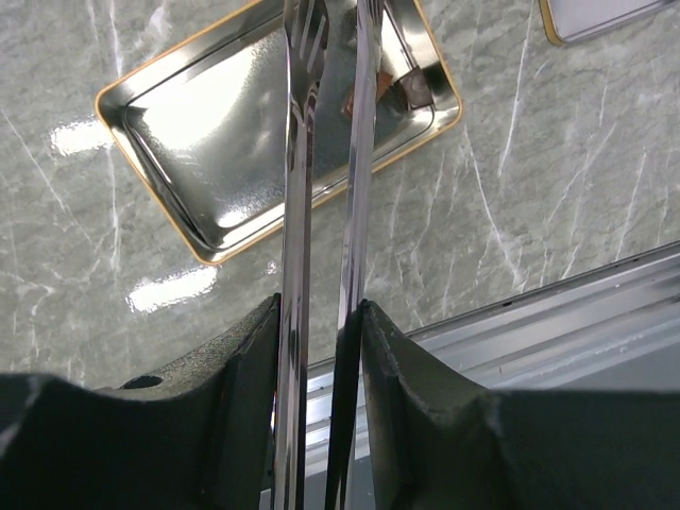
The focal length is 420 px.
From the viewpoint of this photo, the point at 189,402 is 60mm away.
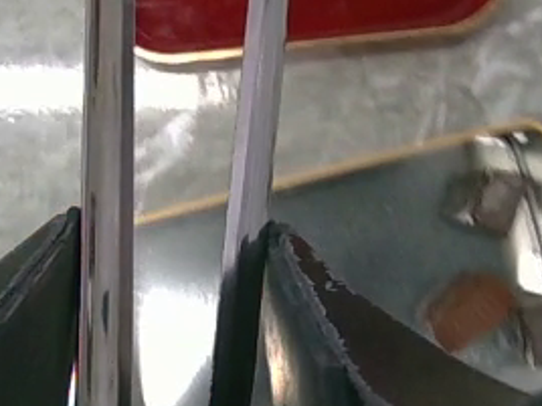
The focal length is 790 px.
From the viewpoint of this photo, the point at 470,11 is 328mm away.
